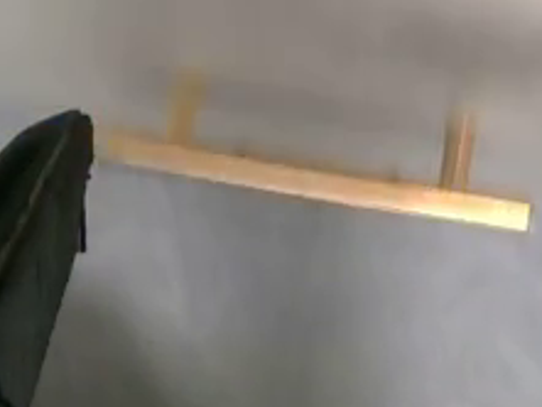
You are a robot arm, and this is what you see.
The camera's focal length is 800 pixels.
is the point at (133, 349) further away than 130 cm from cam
No

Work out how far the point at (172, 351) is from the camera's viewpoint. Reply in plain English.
The depth is 69.1 cm.

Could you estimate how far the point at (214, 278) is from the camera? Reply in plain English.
About 68.9 cm.

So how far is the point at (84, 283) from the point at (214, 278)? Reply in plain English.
I get 11.0 cm.

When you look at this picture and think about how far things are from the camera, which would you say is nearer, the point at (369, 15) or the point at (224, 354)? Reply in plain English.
Closer: the point at (369, 15)

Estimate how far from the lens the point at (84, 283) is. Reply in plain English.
I'd say 69.8 cm.

